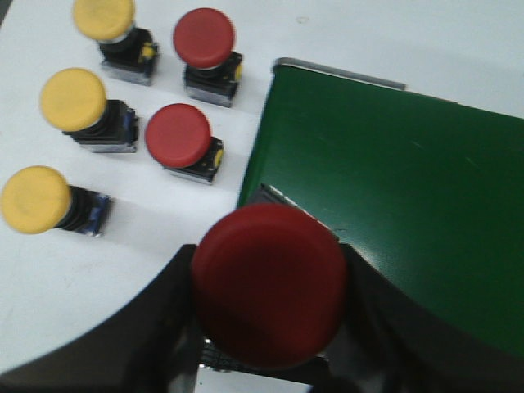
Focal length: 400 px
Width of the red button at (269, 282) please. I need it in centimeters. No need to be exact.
Somewhere near 4cm.
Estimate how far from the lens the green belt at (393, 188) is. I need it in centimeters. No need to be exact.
23cm.
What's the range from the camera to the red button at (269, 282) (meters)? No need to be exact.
Roughly 0.10m from the viewpoint.
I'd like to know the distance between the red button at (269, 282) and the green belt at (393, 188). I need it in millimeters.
roughly 152mm
